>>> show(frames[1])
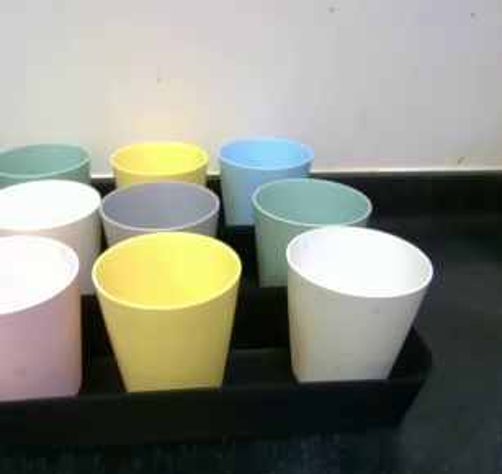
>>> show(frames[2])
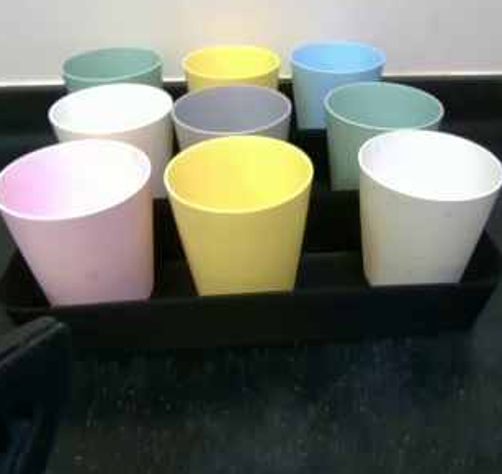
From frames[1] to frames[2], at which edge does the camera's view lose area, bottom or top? Top
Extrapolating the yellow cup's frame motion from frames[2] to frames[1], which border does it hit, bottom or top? Bottom
